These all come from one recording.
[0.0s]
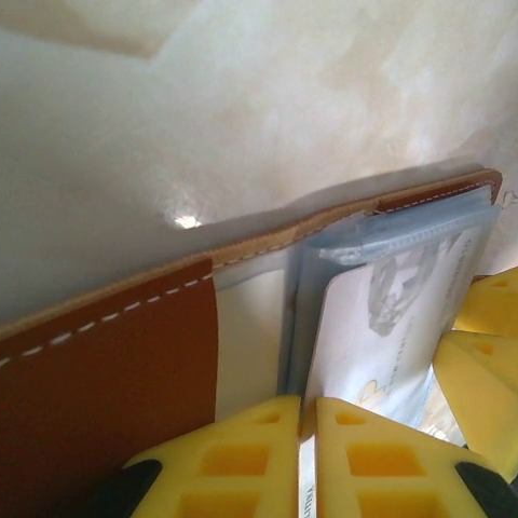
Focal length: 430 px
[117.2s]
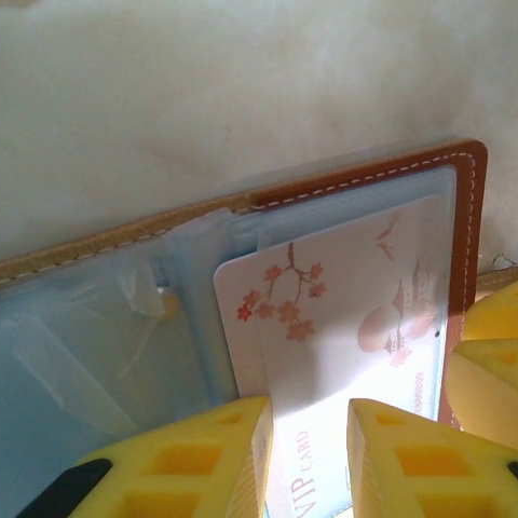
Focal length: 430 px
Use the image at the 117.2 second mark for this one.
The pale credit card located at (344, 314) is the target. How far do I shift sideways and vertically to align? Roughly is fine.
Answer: Right by 1 centimeter, then up by 2 centimeters.
